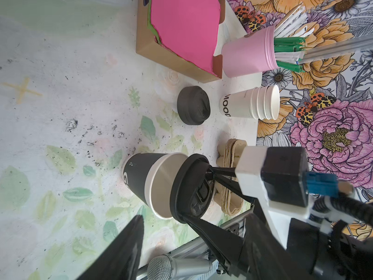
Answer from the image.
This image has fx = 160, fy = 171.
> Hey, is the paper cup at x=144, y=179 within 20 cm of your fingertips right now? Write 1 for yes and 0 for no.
1
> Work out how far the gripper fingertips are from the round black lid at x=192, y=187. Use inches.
Approx. 4 in.
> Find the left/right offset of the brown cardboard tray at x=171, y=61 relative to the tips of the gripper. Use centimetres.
5 cm to the left.
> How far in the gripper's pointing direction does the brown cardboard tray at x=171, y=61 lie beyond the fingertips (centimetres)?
Approx. 28 cm.
